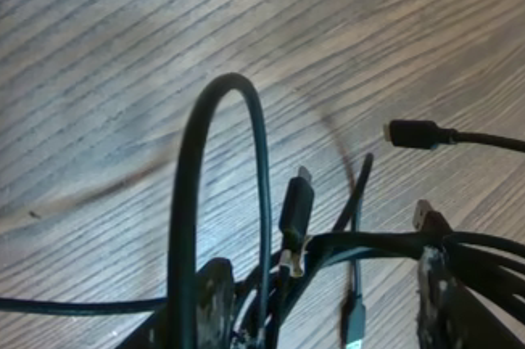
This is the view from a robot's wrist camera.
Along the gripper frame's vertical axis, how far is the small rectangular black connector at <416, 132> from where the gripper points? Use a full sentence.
The up/down offset of the small rectangular black connector at <416, 132> from the tool axis, in the gripper frame, is 82 millimetres down.

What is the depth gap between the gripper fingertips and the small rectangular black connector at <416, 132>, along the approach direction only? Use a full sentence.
The approach-axis offset between the TCP and the small rectangular black connector at <416, 132> is 204 millimetres.

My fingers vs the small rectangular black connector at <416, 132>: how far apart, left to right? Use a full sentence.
Measured left/right from the fingertips, the small rectangular black connector at <416, 132> sits 49 millimetres right.

